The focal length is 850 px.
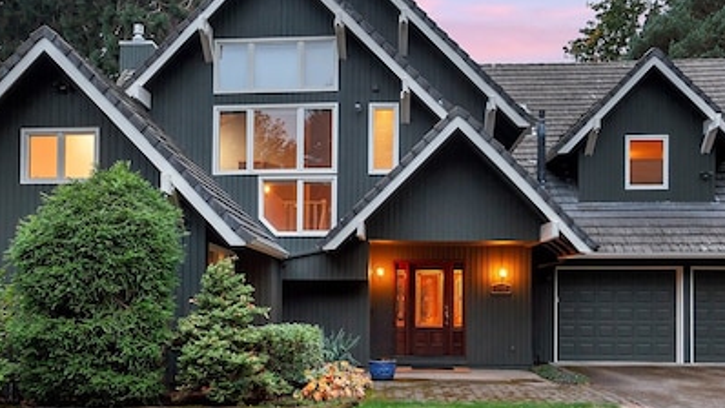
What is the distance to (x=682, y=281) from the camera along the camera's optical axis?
17.5 meters

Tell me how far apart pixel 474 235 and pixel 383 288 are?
108 inches

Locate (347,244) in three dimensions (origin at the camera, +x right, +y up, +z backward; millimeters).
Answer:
(-276, -722, -15065)

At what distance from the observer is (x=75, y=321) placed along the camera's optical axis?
10.4 meters

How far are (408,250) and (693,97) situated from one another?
6506mm

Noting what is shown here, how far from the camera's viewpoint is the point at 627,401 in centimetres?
1210

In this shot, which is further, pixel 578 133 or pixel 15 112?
pixel 578 133

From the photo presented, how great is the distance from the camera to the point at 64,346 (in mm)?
10363

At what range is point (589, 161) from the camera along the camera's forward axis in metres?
17.9

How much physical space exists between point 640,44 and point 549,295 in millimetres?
17076

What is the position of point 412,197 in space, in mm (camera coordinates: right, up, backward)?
(867, 114, -14726)

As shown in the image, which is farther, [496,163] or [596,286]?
[596,286]

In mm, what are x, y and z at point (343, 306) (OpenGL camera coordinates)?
(-351, -1871, -15548)

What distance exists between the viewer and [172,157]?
39.9 ft

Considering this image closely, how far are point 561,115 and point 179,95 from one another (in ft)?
29.4

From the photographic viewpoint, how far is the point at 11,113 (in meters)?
12.8

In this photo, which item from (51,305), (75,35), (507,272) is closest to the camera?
(51,305)

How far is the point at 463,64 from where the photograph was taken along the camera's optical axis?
16212 mm

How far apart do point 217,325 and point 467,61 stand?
7.71m

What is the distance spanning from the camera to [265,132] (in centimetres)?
1602

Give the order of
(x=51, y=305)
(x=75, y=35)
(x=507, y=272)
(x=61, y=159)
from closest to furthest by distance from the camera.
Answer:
(x=51, y=305) < (x=61, y=159) < (x=507, y=272) < (x=75, y=35)

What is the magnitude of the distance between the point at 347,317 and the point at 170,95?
5.41 meters

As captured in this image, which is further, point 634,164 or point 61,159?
point 634,164
